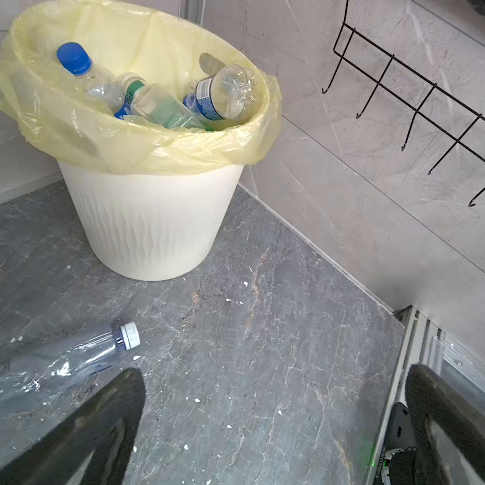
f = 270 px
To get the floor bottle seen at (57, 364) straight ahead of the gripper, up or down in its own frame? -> down
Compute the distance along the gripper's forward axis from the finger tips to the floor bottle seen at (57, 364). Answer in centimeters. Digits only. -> 15.9
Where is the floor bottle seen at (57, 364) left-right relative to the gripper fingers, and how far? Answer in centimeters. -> 25.4 left
